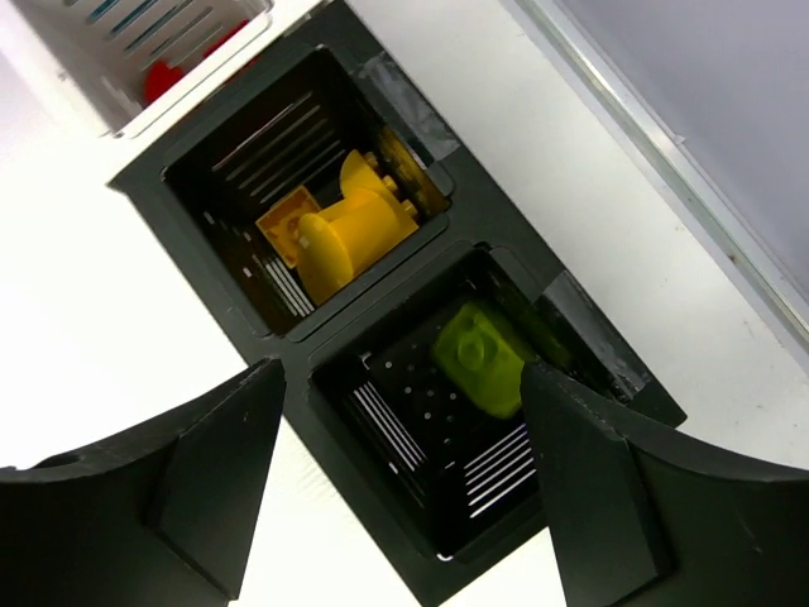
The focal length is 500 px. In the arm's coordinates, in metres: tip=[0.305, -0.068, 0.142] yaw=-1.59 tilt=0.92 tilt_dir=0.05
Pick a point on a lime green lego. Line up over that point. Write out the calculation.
Lime green lego: at (478, 348)
Where the gripper would land: (422, 354)
Gap right in the image ~ 0.028 m
Gap up in the image ~ 0.005 m
Image right, in the arm's axes = (cos(yaw), sin(yaw)) = (cos(-1.59), sin(-1.59)) = (-0.019, -1.000)
Image up, in the arm's axes = (-sin(yaw), cos(yaw)) = (1.000, -0.019)
Move = gap right * image right + gap up * image up = 0.028 * (-0.019, -1.000) + 0.005 * (1.000, -0.019) = (0.004, -0.028) m
New position = tip + move = (0.305, -0.068) + (0.004, -0.028) = (0.309, -0.096) m
Distance to move = sqrt(0.004**2 + (-0.028)**2) = 0.028 m
Lined up before the move (within 0.02 m)? 0.028 >= 0.02, so no
